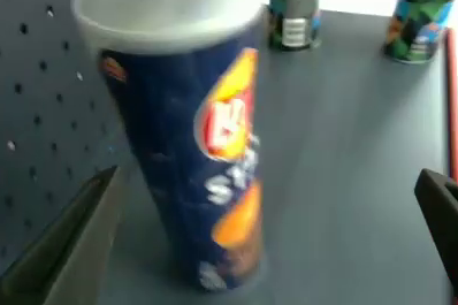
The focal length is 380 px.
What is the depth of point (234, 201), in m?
0.191
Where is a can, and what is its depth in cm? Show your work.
Position in the image: (418, 24)
Opposite edges: (395, 11), (444, 27)
Span in the image = sqrt((444 - 395)^2 + (27 - 11)^2) = 52 px
True span: about 5.6 cm
Distance from the camera = focal length * true span / span in the image = 380 * 5.6 / 52 = 40.9 cm
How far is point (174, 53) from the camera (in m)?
0.119
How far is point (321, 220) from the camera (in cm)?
30.9
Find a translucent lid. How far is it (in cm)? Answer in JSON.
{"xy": [154, 18], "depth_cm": 11.6}
